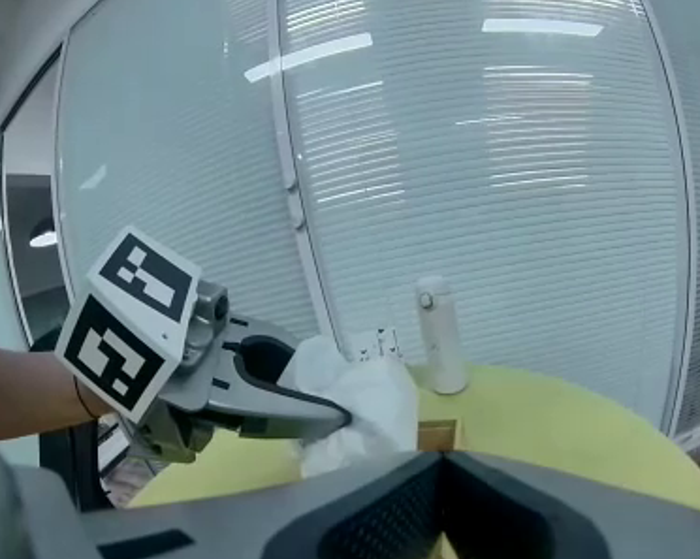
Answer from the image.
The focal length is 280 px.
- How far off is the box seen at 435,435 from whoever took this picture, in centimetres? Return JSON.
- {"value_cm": 27}
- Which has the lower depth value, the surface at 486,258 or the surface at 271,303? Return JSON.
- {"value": "surface at 486,258"}
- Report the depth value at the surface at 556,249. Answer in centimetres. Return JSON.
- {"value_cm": 55}
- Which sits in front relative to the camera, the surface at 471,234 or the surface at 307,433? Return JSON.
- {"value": "surface at 307,433"}
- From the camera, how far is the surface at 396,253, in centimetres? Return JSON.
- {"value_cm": 64}
